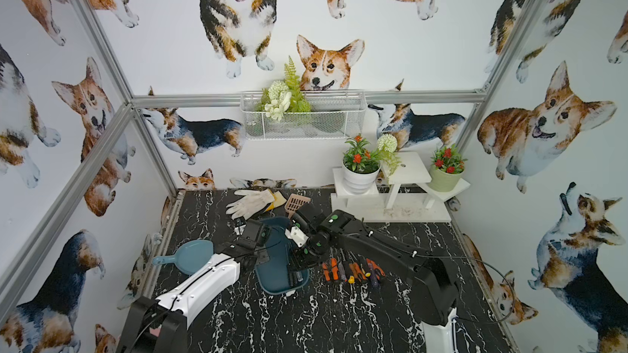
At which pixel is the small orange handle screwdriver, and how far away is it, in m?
(358, 268), 0.967 m
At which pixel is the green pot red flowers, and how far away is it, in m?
(446, 170), 0.938 m
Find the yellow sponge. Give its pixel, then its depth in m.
(279, 199), 1.191 m
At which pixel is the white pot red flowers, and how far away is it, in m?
(361, 165), 0.889 m
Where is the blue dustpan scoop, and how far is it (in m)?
(186, 257), 1.029 m
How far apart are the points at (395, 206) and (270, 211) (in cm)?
51.4
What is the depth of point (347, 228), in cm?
62.1
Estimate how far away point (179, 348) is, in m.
0.44
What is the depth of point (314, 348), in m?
0.82
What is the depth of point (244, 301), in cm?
91.4
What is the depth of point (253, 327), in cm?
86.5
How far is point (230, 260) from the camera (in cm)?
59.7
